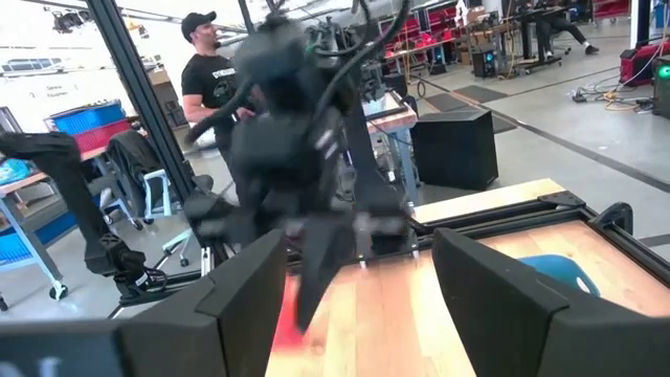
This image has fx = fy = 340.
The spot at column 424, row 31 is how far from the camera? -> Looks like 503.6 centimetres.
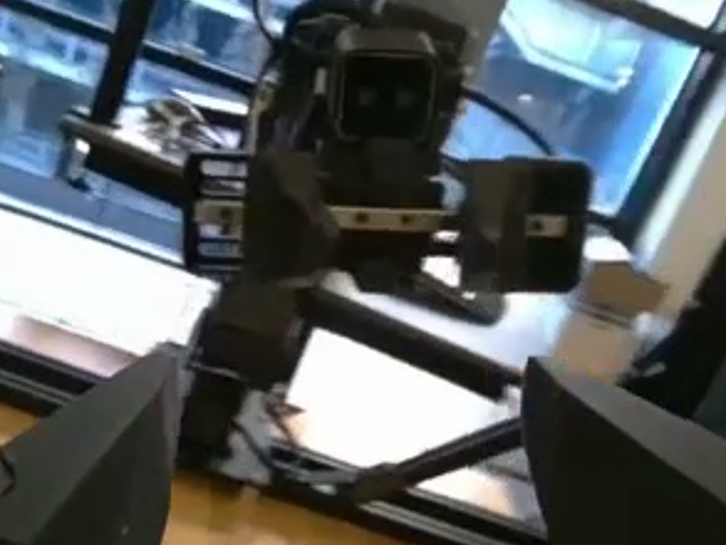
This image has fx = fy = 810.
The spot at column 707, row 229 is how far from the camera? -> Looks like 334.2 centimetres.
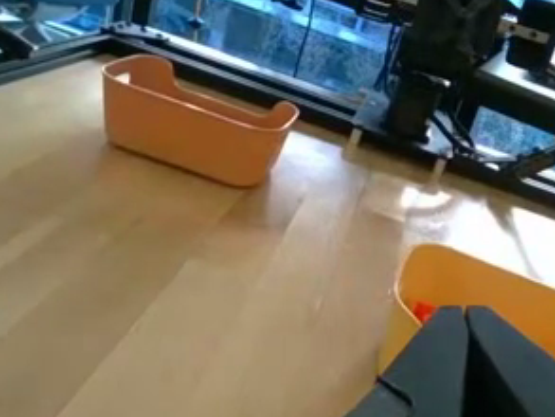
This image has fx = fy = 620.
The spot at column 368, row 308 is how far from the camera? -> Looks like 42.2 centimetres.
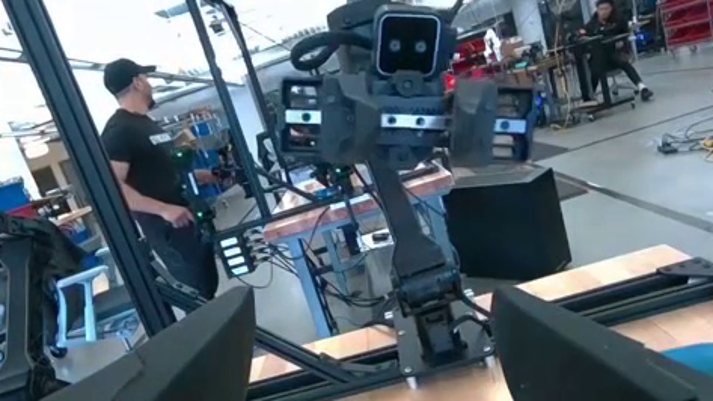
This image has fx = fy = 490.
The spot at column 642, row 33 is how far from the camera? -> Looks like 563.5 centimetres.
